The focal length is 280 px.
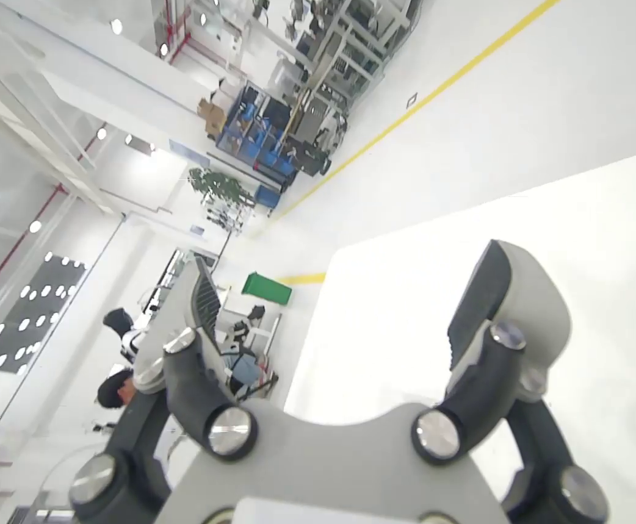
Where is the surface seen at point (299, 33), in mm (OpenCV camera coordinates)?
(-266, -3502, 3896)

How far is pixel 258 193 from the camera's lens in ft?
19.179

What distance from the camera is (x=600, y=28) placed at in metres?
0.986

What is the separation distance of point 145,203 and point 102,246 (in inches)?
52.00

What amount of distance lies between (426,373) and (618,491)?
0.202 meters

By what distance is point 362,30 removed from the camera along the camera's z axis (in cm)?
317.1

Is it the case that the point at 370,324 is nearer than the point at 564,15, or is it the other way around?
the point at 370,324

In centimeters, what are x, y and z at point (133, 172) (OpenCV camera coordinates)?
(-438.3, -218.0, 669.8)

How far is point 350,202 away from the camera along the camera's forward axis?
2.626 metres

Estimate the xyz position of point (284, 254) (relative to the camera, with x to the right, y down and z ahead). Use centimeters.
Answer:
(-45.0, -13.3, 385.4)

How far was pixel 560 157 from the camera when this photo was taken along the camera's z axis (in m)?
0.977

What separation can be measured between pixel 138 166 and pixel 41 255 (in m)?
2.685

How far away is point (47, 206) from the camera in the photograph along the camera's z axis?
6325 millimetres

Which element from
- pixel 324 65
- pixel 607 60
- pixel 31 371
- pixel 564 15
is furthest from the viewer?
pixel 31 371

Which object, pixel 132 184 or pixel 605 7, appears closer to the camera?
pixel 605 7

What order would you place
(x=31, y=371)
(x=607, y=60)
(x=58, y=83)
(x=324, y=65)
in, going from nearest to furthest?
(x=607, y=60)
(x=324, y=65)
(x=58, y=83)
(x=31, y=371)

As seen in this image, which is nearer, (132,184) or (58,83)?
(58,83)

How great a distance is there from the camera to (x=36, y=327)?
6.094m

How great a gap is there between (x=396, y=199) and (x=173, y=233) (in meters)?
6.711

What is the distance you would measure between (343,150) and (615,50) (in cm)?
273.6

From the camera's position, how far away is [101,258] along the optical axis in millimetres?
6498

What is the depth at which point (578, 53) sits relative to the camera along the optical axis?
3.406 ft

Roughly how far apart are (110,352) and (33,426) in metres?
1.589
